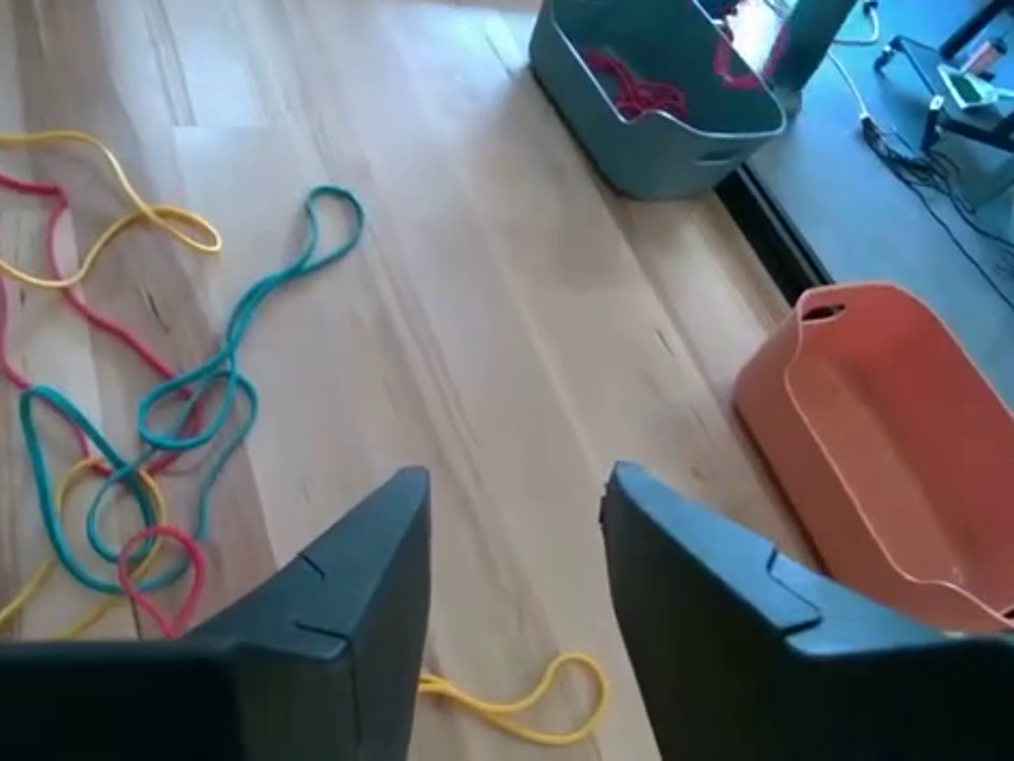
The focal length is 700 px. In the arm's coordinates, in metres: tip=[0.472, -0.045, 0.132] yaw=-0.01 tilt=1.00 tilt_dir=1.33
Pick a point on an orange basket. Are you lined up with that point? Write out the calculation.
Orange basket: at (950, 528)
Where the gripper would land if lowered straight down: (349, 671)
Error right in the image: about 0.288 m
Error up in the image: about 0.084 m
Image right, in the arm's axes = (cos(yaw), sin(yaw)) = (cos(-0.01), sin(-0.01)) = (1.000, -0.010)
Image up, in the arm's axes = (-sin(yaw), cos(yaw)) = (0.010, 1.000)
Move = error right * image right + error up * image up = 0.288 * (1.000, -0.010) + 0.084 * (0.010, 1.000) = (0.289, 0.081) m
New position = tip + move = (0.472, -0.045) + (0.289, 0.081) = (0.761, 0.036) m
Distance to move = sqrt(0.289^2 + 0.081^2) = 0.300 m
Lined up (within 0.02 m)? 0.300 >= 0.02, so no
